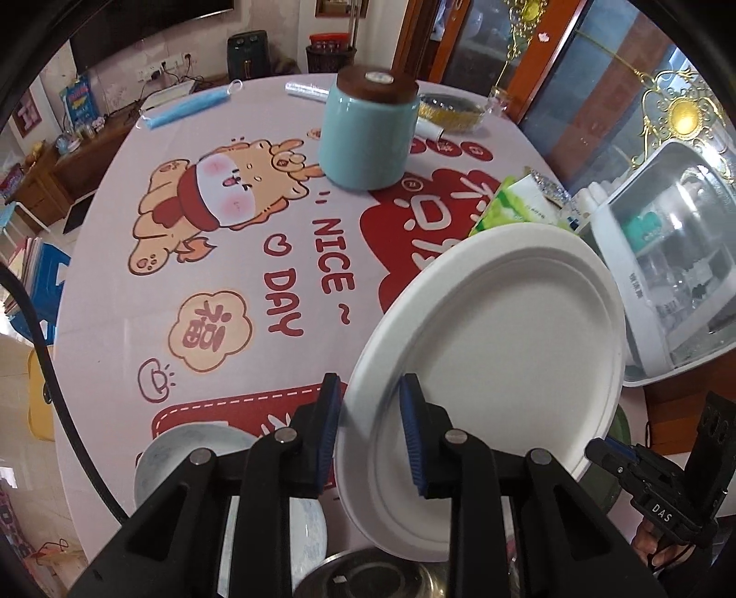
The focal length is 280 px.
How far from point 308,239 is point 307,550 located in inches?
12.24

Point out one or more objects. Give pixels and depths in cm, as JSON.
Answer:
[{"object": "table", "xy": [137, 285], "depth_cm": 24.3}]

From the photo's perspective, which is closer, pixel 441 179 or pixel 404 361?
pixel 404 361

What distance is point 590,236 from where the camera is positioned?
29.2 cm

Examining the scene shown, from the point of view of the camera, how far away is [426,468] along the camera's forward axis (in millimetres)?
71

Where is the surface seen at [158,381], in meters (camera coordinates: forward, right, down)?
(0.215, -0.202, 0.067)

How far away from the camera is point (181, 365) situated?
0.739ft

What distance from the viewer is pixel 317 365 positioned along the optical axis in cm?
24.8

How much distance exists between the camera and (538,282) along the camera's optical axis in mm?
136

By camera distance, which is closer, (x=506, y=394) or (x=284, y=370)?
(x=506, y=394)

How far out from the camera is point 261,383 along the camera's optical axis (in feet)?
0.766

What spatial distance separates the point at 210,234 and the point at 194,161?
0.160 meters

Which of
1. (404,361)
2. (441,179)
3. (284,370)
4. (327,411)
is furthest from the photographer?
(441,179)

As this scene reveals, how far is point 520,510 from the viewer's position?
5.7 centimetres

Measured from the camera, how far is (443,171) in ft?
1.213

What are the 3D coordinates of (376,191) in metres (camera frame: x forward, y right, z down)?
(0.332, 0.012, -0.151)

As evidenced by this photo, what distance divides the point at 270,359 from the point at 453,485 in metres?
0.208

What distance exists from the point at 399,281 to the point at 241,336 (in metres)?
0.166
